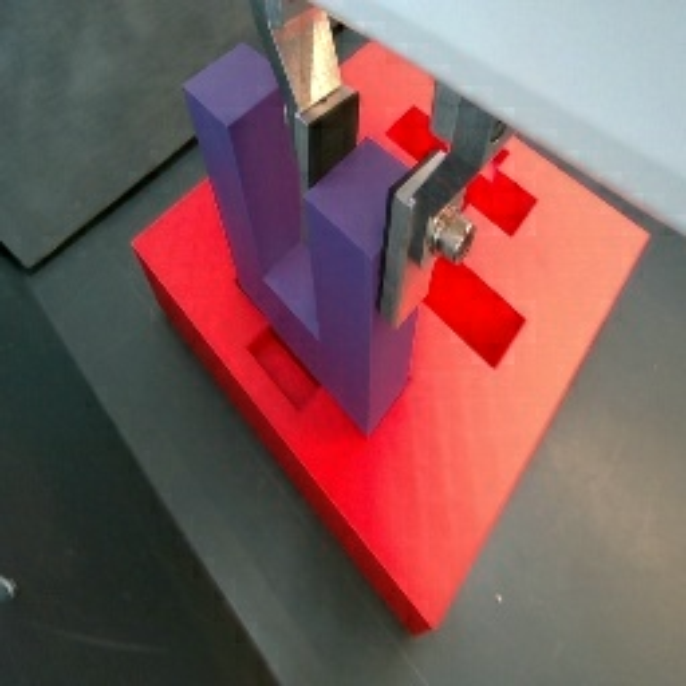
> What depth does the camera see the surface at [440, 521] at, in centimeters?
19.2cm.
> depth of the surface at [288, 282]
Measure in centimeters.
21.1cm.
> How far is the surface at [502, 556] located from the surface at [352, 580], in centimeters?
8.6cm.
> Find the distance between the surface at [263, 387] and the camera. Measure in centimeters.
21.7cm.
